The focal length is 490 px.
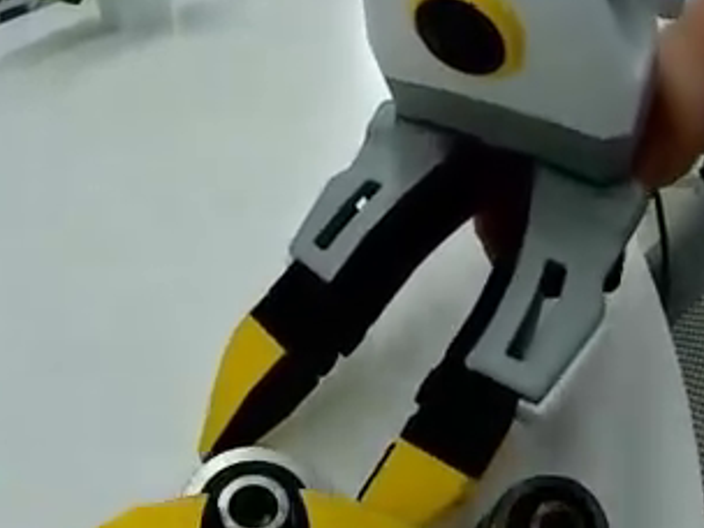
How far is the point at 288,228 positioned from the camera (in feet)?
0.822

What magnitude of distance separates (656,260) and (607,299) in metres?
0.069

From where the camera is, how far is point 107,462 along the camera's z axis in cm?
14.1

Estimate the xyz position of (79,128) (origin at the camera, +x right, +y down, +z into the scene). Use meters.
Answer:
(-0.217, -0.113, 0.344)

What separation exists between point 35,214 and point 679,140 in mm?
323

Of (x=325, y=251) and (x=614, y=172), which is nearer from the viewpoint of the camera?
(x=614, y=172)

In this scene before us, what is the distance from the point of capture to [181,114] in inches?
14.30

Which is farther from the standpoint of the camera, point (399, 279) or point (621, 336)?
point (621, 336)

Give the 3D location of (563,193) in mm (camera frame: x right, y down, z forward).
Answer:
(57, -19, 122)

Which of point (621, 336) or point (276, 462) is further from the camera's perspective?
point (621, 336)

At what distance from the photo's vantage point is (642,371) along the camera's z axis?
19.3 cm

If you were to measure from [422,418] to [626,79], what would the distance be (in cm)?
9.4

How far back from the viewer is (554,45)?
0.092 meters

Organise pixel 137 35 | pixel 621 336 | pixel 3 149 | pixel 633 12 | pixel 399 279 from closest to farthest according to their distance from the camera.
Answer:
pixel 633 12 < pixel 399 279 < pixel 621 336 < pixel 3 149 < pixel 137 35

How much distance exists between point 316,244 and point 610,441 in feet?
0.449

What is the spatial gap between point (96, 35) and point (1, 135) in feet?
1.244

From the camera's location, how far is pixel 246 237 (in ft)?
0.792

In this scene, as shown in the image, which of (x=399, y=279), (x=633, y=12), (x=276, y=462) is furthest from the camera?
(x=399, y=279)

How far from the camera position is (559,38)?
0.090m

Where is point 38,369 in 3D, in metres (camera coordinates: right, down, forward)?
(-0.125, 0.043, 0.166)

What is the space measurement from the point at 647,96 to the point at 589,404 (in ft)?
0.402

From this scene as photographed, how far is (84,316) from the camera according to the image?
0.191 metres

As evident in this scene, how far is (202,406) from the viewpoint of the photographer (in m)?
0.164
